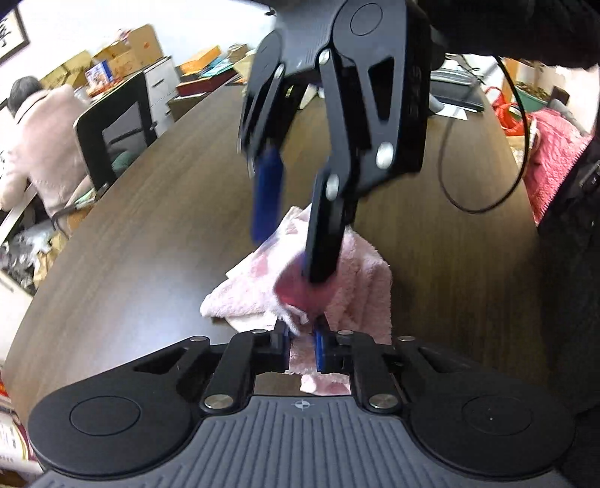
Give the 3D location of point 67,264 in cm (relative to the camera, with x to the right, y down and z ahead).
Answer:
(-42.6, 2.1, 37.7)

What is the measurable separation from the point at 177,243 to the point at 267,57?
28.7 cm

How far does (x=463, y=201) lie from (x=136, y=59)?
1996 mm

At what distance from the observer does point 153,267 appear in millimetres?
330

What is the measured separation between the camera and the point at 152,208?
1.346 feet

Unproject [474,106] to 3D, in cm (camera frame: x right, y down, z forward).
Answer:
(38.5, -32.7, 46.9)

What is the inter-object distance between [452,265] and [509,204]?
15.2cm

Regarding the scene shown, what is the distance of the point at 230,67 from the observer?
1247 mm

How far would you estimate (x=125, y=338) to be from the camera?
273 mm

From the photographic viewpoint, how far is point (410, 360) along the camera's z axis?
0.257ft

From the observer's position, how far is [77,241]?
0.410 meters

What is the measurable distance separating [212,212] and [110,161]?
2.244 feet

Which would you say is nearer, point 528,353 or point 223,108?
point 528,353

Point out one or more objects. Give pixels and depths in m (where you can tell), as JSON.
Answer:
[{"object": "black cable", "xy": [525, 151]}, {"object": "pale coat", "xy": [41, 142]}, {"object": "dark wooden table", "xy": [150, 232], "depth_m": 0.374}, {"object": "black chair", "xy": [113, 123], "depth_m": 0.715}, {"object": "pink towel", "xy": [362, 270]}]

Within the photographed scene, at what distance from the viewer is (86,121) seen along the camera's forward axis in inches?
22.31

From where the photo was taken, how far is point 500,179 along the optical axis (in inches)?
12.93

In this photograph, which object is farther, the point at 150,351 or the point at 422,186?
the point at 422,186

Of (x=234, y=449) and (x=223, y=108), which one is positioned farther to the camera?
(x=223, y=108)
